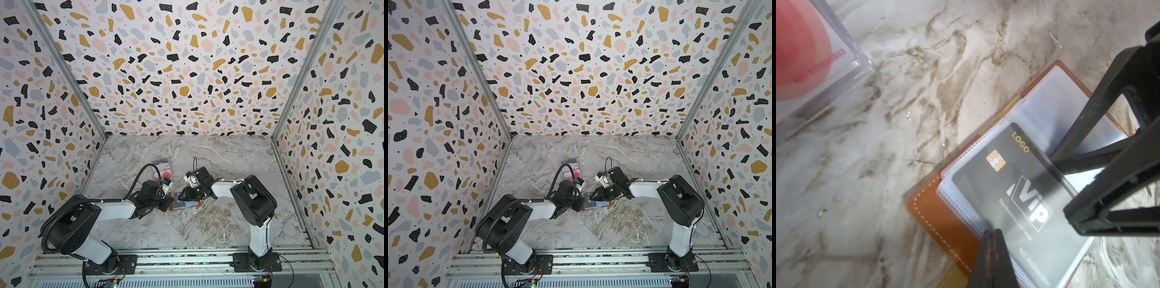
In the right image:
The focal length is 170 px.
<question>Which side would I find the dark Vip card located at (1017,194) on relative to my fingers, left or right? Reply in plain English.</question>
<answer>Right.</answer>
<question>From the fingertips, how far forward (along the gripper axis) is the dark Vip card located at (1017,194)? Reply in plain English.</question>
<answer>Close to 0.019 metres.</answer>
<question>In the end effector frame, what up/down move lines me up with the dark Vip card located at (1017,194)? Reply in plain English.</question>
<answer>Looks like 0.015 metres up.</answer>
